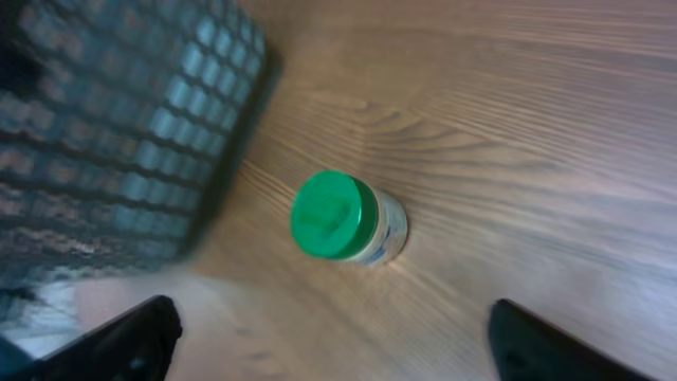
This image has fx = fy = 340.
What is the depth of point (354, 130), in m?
0.36
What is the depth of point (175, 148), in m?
0.37
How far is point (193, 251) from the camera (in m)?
0.47
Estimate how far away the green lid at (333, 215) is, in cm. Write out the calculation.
Real span ≈ 6.2 cm
Edge pixels: (318, 257), (349, 177)
Span in the image = √((349 − 318)² + (257 − 177)²) = 86 px
Distance from the camera = focal length × real span / span in the image = 340 × 6.2 / 86 = 24.5 cm
